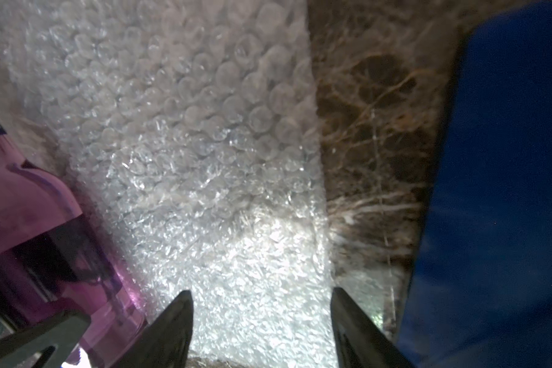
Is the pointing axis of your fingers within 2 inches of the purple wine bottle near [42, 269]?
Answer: nope
